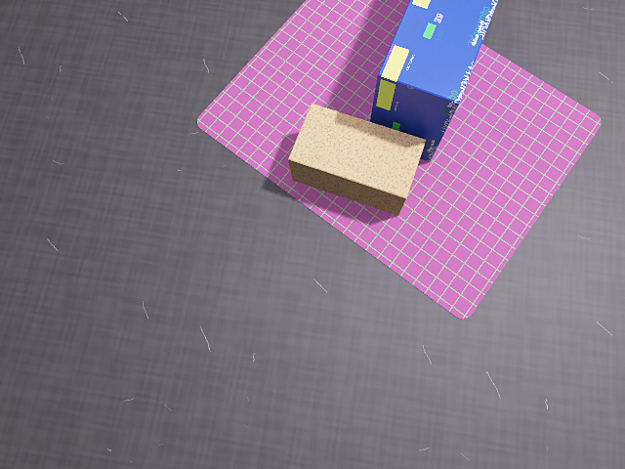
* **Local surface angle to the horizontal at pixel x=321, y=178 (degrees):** 90
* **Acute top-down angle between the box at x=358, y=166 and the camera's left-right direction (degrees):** 20
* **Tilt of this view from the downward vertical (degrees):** 15
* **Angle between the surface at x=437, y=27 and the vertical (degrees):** 90
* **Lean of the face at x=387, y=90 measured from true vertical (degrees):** 0
